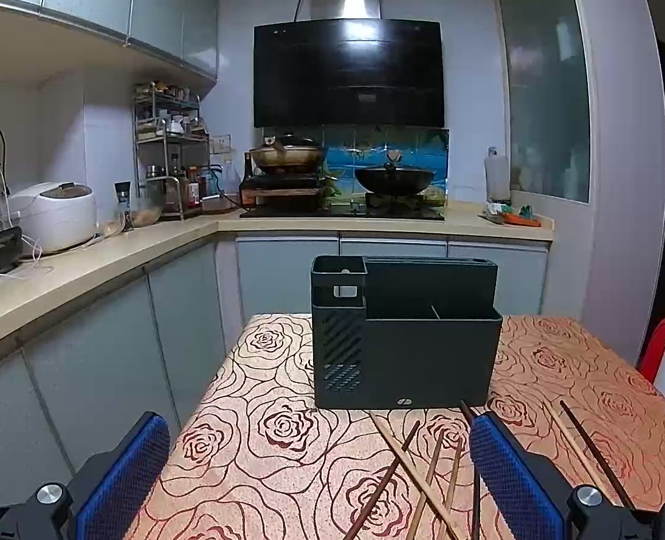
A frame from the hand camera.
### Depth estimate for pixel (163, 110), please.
1321 mm

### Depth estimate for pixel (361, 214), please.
1327 mm

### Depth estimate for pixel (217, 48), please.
1622 mm

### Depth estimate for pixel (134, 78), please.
1243 mm

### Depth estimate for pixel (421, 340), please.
384 mm

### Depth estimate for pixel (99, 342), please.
673 mm

